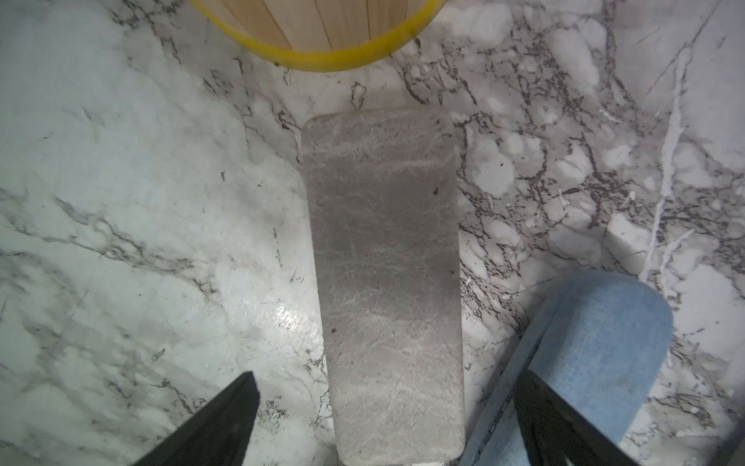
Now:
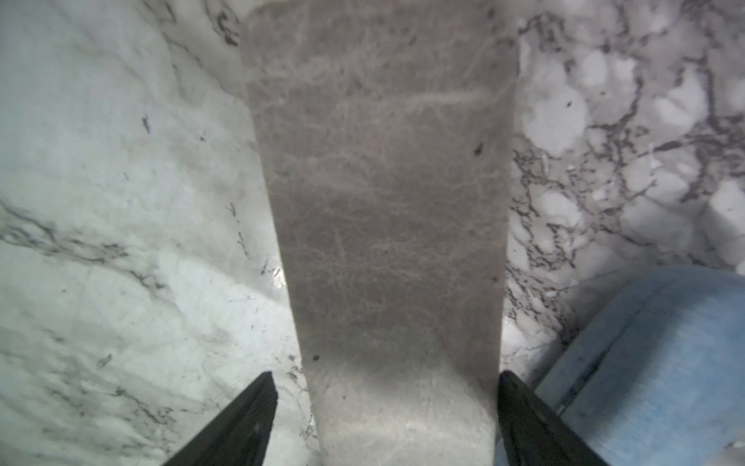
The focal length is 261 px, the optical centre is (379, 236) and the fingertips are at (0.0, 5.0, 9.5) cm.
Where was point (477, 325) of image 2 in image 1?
[443, 305]
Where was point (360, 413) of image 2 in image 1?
[363, 376]
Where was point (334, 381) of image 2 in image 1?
[345, 349]
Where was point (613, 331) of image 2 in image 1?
[546, 319]
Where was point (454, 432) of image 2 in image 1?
[432, 393]
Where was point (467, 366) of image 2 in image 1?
[439, 336]
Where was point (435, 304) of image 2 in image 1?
[414, 290]
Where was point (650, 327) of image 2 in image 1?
[566, 311]
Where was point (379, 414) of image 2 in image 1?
[377, 377]
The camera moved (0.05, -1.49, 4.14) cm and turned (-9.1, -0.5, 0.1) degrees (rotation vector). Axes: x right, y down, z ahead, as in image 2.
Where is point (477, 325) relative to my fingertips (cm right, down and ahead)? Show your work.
Same point in image 1: (443, 305)
Lens distortion: small
Corrected for the turn = (443, 305) rotated by (9.1, 0.5, -0.1) degrees = (444, 262)
Parallax in y = 262 - 325 = -63 px
Pixels from centre = 262 - 236 = 26 px
Depth = (focal length · move down - pixels from centre · move ahead) / parallax = (261 · (-1.49) - 26 · 4.14) / (-63) = (-388.89 - 107.64) / (-63) = -496.53 / (-63) = 7.9 cm
Right of the camera ≈ 3.0 cm
Down from the camera ≈ 2.5 cm
From the fingertips = (right, down, depth) - fingertips = (3.0, 2.5, 7.9) - (0.0, 5.0, 9.5) = (3.0, -2.5, -1.6) cm
Is that point where the fingertips would close? no
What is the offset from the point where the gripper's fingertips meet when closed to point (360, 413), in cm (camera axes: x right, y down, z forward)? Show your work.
Same point in image 1: (363, 376)
Lens distortion: small
Corrected for the turn = (363, 376) rotated by (9.1, 0.5, -0.1) degrees = (366, 326)
Parallax in y = 326 - 413 = -87 px
Pixels from centre = 326 - 236 = 90 px
Depth = (focal length · move down - pixels from centre · move ahead) / parallax = (261 · (-1.49) - 90 · 4.14) / (-87) = (-388.89 - 372.6) / (-87) = -761.49 / (-87) = 8.8 cm
Right of the camera ≈ -0.6 cm
Down from the camera ≈ 5.6 cm
From the fingertips = (right, down, depth) - fingertips = (-0.6, 5.6, 8.8) - (0.0, 5.0, 9.5) = (-0.6, 0.6, -0.7) cm
Is that point where the fingertips would close? yes
